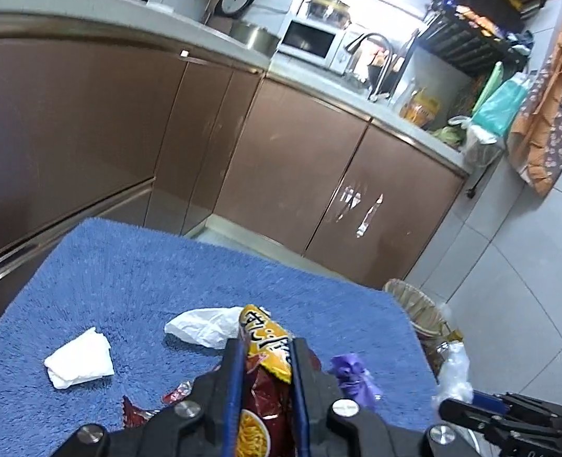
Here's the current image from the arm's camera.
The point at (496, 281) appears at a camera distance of 879 mm.
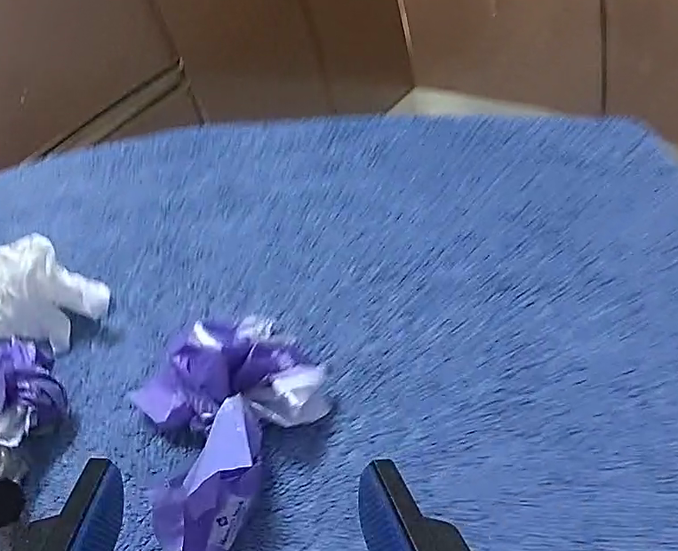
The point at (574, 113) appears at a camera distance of 1028 mm.
